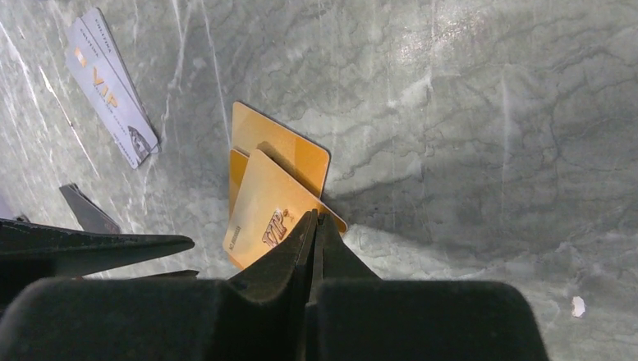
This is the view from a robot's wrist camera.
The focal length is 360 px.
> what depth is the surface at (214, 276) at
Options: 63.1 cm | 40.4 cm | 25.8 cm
25.8 cm
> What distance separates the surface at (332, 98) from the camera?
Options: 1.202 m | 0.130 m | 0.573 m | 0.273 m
0.130 m
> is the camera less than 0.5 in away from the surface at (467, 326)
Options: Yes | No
No
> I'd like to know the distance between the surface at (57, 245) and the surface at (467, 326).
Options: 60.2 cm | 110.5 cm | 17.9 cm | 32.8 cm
17.9 cm
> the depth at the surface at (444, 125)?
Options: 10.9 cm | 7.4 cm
10.9 cm
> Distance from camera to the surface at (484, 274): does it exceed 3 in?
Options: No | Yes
Yes
